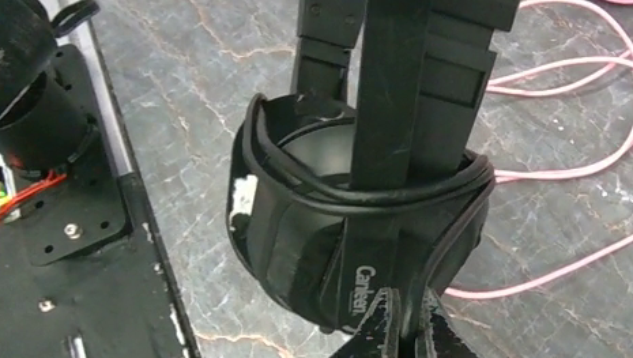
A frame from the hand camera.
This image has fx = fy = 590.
Operator: how far away is the surface at <121, 144> from the camera in this shot
No need to be exact. Reply in plain English.
Robot: About 486 millimetres.
Operator: Let me know the depth of the surface at <21, 196>. No need to be exact. Reply in plain English.
Robot: 462 millimetres, roughly.
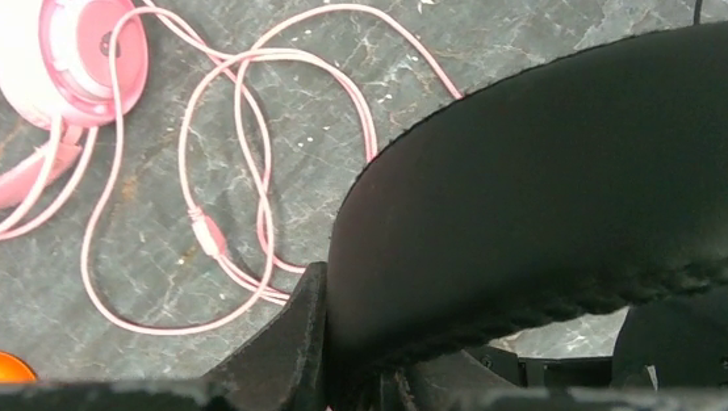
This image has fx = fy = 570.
Operator: how far away is the surface at <553, 248> from the camera in this shot
No need to be exact. Reply in plain English.
Robot: About 64 millimetres.
Operator: Let me know the depth of the surface at <526, 150>. No need to be exact. Reply in plain English.
Robot: 70 millimetres, roughly.
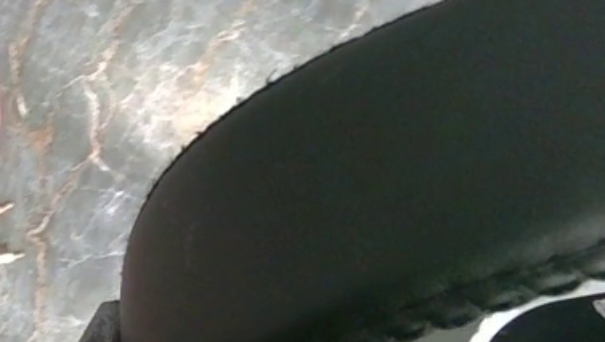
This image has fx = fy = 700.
Operator: how far away is the surface at <60, 307> from the camera in this shot
No need to be exact. Reply in plain English.
Robot: About 317 millimetres.
Operator: Let me know the depth of the surface at <135, 262>. No need to be exact. Reply in plain English.
Robot: 90 millimetres, roughly.
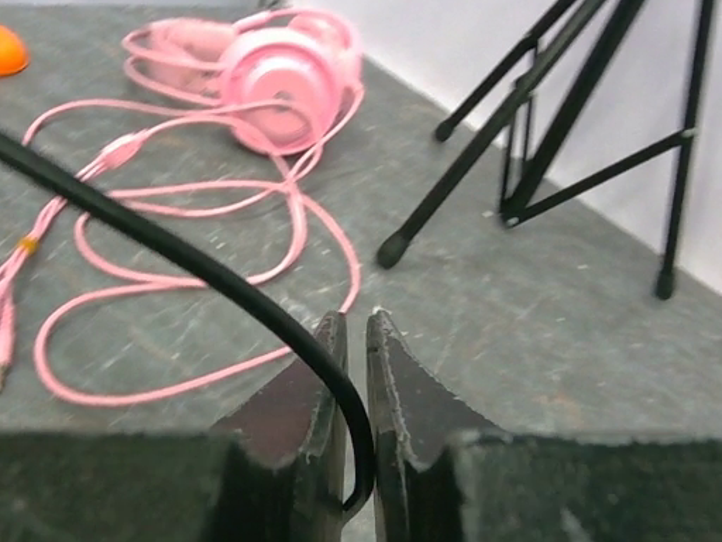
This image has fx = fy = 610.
Operator: how far away is the surface at <51, 263> from the camera in this shot
No need to be exact. Reply in plain English.
Robot: About 358 millimetres.
Operator: Let me know the depth of the surface at <13, 388>. No need to be exact. Reply in plain English.
Robot: 292 millimetres, roughly.
